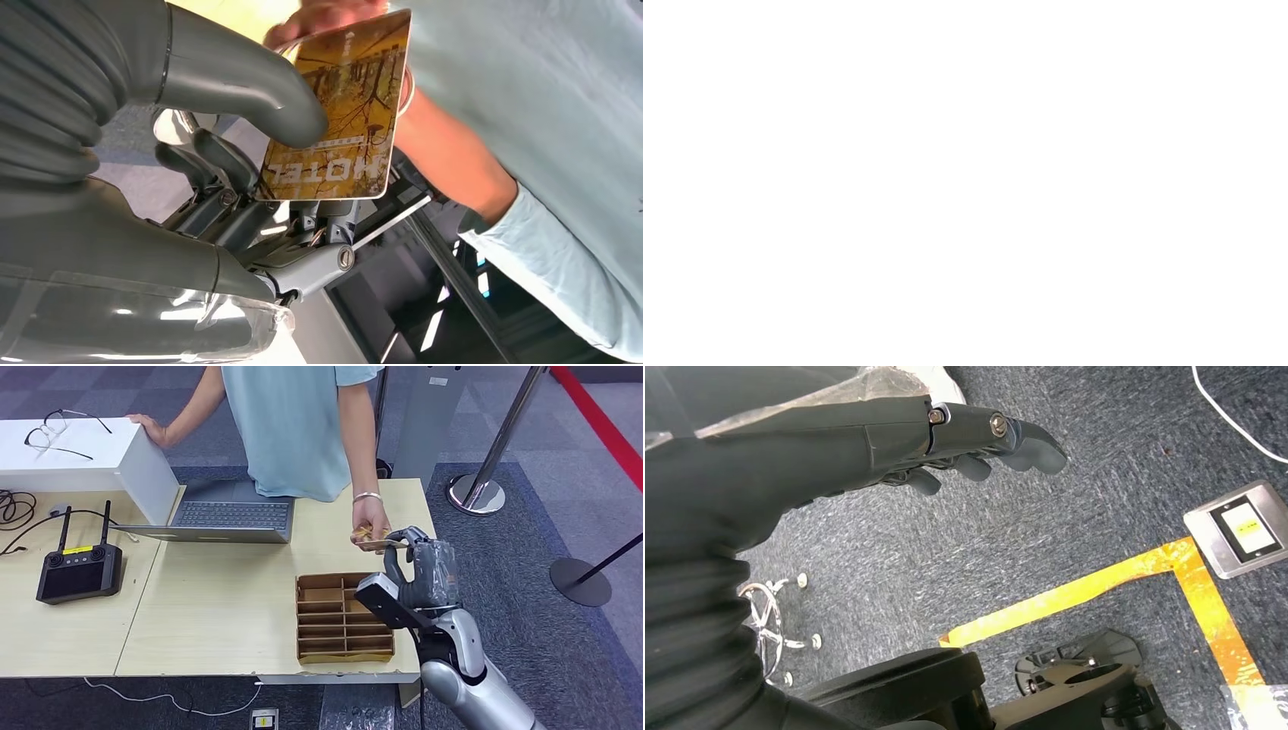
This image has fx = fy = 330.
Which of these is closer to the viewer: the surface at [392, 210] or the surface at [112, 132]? the surface at [392, 210]
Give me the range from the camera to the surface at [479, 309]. 3.18 metres
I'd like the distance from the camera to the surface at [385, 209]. 1.06 metres
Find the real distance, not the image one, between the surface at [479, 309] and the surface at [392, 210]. 2.75 metres
